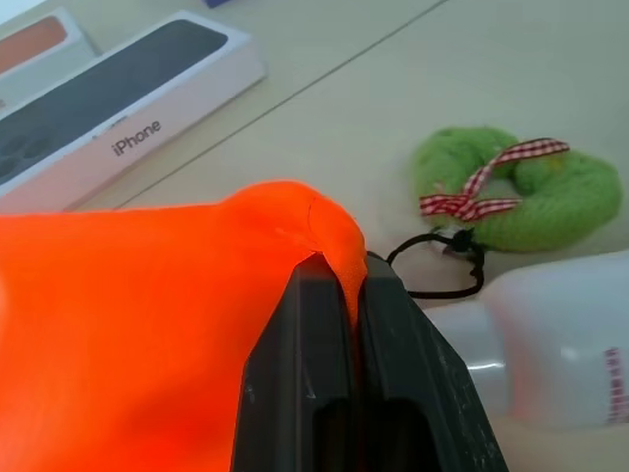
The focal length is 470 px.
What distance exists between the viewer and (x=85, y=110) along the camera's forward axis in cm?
26.0

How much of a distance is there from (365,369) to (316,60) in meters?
0.251

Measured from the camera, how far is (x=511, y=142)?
0.612 feet

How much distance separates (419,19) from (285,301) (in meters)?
0.262

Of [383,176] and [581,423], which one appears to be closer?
[581,423]

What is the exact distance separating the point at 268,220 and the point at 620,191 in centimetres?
12.3

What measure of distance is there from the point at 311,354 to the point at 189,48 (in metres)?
0.260

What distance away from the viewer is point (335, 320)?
2.80 inches

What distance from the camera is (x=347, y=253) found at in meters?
0.084

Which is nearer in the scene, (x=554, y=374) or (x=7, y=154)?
(x=554, y=374)

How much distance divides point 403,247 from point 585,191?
0.063 metres

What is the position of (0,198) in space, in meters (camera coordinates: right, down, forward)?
(-0.155, -0.018, 0.225)

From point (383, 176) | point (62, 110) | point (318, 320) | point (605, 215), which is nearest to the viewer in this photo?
point (318, 320)

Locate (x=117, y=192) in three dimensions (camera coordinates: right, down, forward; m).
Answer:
(-0.105, -0.023, 0.248)

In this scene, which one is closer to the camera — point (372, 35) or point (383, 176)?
point (383, 176)

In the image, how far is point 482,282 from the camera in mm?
164

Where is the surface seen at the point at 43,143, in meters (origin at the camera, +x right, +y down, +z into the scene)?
(-0.146, -0.050, 0.247)

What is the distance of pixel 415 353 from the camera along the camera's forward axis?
0.067 meters

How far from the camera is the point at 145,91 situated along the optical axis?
0.258m

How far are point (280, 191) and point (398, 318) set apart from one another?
4.9cm

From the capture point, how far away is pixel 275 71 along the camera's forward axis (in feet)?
0.952

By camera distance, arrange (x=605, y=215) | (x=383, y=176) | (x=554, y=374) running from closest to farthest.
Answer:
(x=554, y=374), (x=605, y=215), (x=383, y=176)

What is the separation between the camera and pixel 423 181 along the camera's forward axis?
18.5 cm
